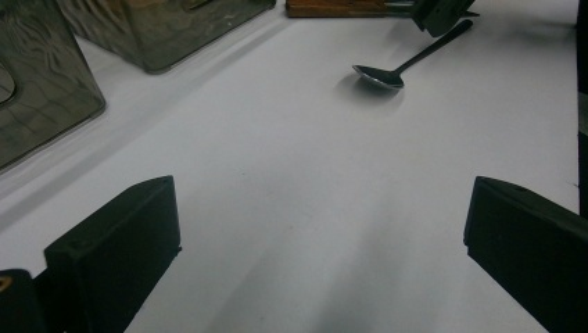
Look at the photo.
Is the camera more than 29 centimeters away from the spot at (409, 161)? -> No.
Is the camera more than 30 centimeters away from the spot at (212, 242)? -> No.
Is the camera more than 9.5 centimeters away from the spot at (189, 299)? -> Yes.
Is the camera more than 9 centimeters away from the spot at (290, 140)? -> Yes.
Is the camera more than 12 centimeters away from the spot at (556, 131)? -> Yes.
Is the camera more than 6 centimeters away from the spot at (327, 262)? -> Yes.
